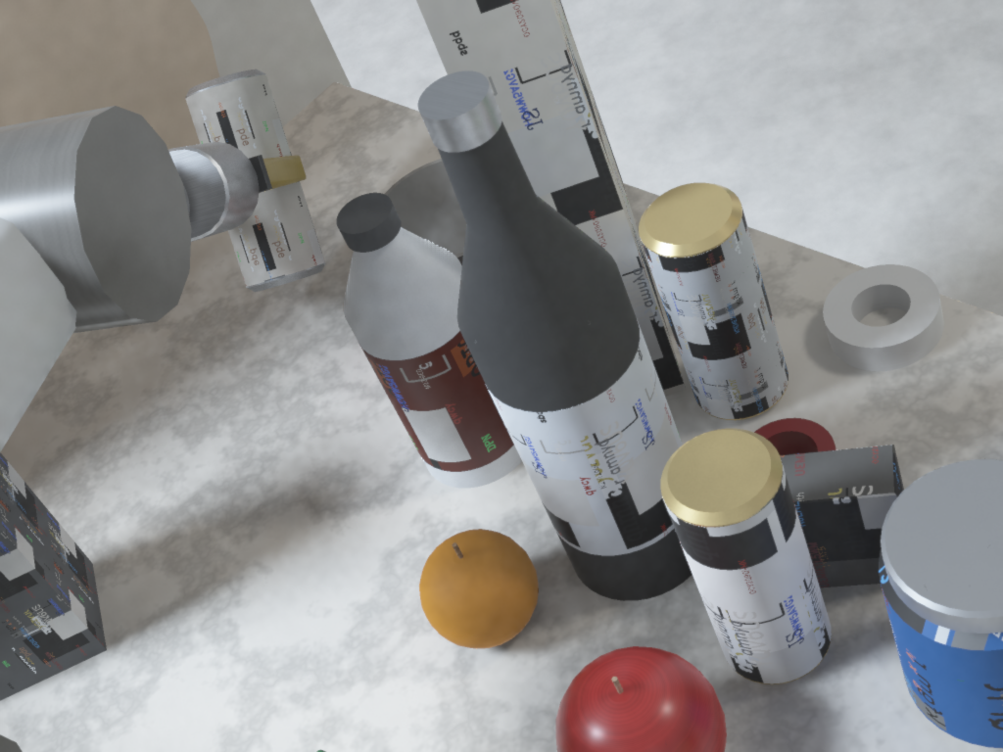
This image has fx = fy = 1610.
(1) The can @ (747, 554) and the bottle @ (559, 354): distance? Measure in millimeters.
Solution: 117 mm
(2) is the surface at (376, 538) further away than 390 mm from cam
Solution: Yes
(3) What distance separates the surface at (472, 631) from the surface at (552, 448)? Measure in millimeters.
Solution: 116 mm
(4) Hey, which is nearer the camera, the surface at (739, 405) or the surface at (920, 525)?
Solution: The surface at (920, 525)
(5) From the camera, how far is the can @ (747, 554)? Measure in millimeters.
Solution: 686 mm
